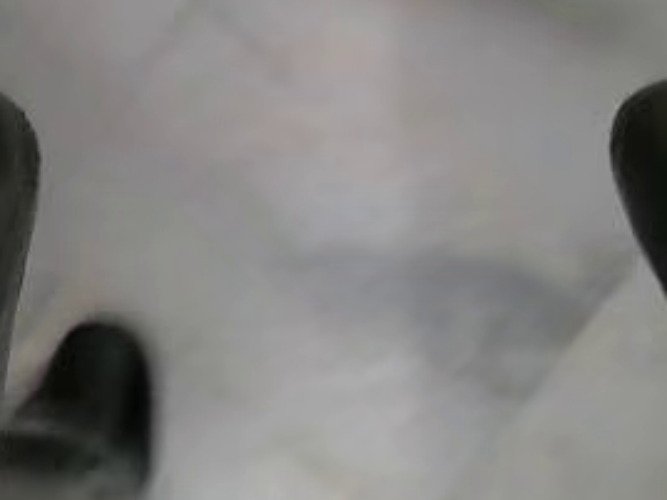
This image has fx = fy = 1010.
What's the depth to the point at (653, 58)? Roughly is fine. Don't use digits.
=> sixty-eight centimetres
What's the depth to the point at (439, 182)? Roughly is fine. Don't use digits.
=> sixty-seven centimetres
What's the depth to the point at (175, 334)? Roughly is fine. Don't use digits.
=> sixty-six centimetres
What's the depth to the point at (272, 78)? Roughly is fine. Don't use digits.
=> sixty-five centimetres
What's the depth to the point at (444, 347)? Roughly is fine. Don't use digits.
=> sixty-eight centimetres
What's the depth to the point at (466, 200)? Roughly is fine. Don't use digits.
=> sixty-eight centimetres
distance camera the point at (6, 257)
Roughly is fine. Don't use digits.
=> nine centimetres
Between the point at (175, 334) and the point at (6, 257), how far is it? Roughly is fine. Don't use digits.
=> fifty-eight centimetres
